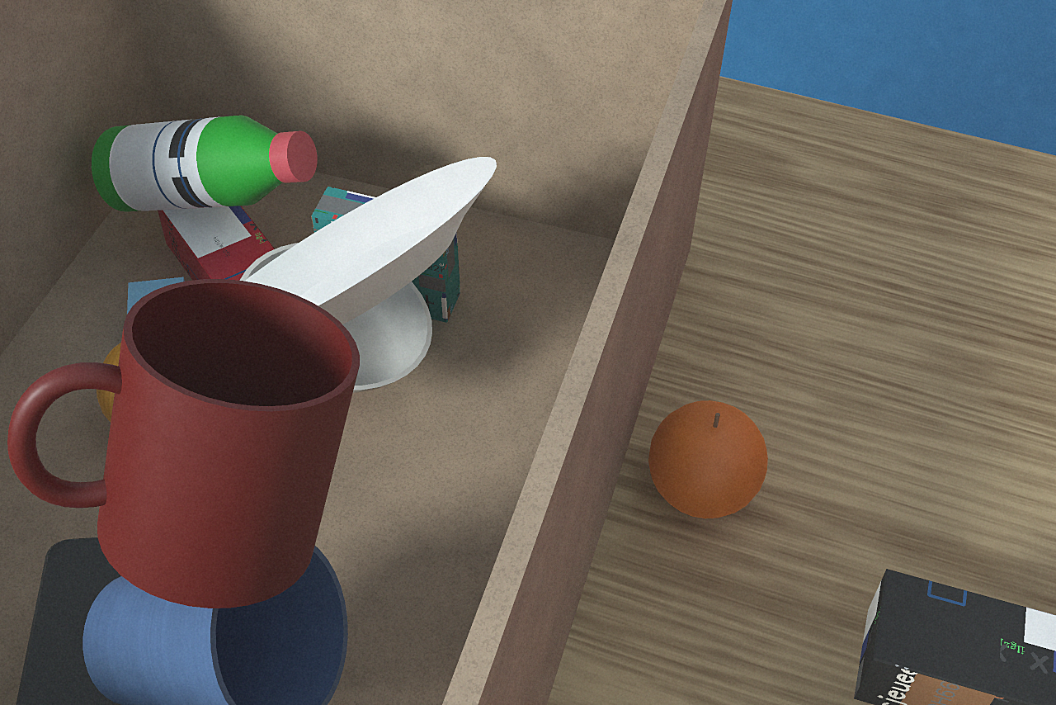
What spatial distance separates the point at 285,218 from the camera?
0.888 metres

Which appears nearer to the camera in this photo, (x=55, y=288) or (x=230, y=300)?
(x=230, y=300)

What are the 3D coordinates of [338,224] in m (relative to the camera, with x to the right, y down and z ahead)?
(-0.110, -0.075, 0.750)

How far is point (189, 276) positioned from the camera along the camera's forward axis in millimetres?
849

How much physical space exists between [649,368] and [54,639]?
37.0 cm

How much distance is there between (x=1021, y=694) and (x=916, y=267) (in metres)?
0.383

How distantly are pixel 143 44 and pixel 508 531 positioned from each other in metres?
0.554

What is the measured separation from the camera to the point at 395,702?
0.655 m

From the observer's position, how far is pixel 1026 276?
34.44 inches

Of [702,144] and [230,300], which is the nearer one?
[230,300]

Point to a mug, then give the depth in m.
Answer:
[201,459], 0.461 m

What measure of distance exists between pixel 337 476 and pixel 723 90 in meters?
0.458

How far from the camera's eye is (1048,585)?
2.345ft

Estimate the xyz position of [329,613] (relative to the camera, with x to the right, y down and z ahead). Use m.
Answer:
(-0.090, 0.118, 0.582)

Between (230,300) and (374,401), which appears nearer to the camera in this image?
(230,300)

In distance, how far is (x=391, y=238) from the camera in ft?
2.358

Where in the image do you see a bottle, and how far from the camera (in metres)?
[197, 163], 0.767 metres

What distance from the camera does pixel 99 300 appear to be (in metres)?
0.833

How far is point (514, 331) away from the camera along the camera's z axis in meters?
0.825
